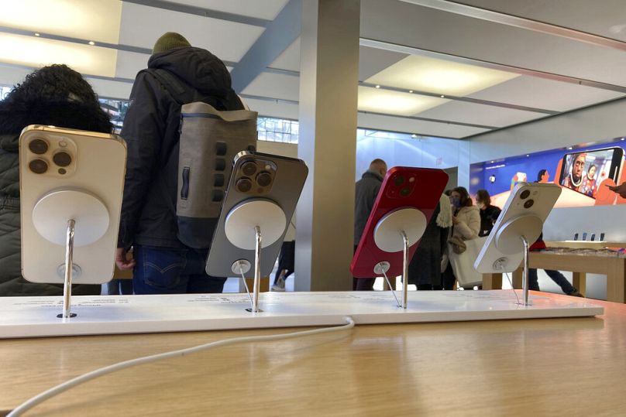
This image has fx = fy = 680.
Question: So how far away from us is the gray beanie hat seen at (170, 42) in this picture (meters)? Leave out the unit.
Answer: 3.03

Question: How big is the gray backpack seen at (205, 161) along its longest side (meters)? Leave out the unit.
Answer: 0.52

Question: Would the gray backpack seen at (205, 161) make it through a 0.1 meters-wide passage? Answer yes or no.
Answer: no

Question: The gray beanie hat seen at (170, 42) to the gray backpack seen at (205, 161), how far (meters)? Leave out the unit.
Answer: 0.85

